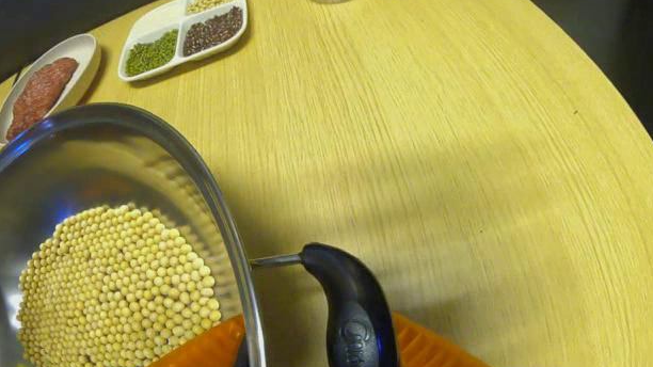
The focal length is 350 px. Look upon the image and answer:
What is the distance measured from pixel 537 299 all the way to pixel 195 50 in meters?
0.371

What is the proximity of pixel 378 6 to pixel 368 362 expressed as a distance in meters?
0.345

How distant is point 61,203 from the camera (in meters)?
0.191

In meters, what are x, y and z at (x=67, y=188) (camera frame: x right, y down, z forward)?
(-0.178, 0.005, 0.188)

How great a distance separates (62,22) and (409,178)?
597mm

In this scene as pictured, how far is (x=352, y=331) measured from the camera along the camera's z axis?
105 millimetres

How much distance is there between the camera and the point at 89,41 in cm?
36.4

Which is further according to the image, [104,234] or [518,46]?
[518,46]

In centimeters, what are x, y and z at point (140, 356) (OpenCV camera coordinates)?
(-10.1, 11.1, 14.8)

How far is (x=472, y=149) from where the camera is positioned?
0.217 m

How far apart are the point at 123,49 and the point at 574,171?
47.6cm

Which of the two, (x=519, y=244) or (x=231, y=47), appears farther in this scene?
(x=231, y=47)

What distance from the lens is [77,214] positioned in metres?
0.199

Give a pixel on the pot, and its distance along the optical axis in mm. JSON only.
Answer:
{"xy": [93, 165], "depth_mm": 183}

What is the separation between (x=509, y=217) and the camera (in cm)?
19.2

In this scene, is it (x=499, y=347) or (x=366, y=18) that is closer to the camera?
(x=499, y=347)

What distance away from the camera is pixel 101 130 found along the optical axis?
16.2 centimetres

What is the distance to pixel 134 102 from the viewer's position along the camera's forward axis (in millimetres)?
309

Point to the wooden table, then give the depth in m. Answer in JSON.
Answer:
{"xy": [477, 133], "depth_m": 0.222}
